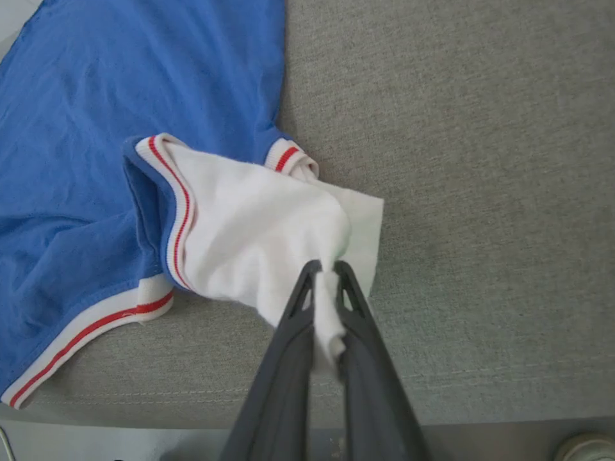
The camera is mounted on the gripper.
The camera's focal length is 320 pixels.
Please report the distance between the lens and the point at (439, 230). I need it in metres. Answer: Close to 0.138 m.
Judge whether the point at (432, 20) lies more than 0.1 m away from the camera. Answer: Yes.
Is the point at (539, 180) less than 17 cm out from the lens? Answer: Yes.
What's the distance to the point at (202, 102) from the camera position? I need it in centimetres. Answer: Around 18.8 cm.
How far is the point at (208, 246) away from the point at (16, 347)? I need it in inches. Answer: Just about 8.1 in.
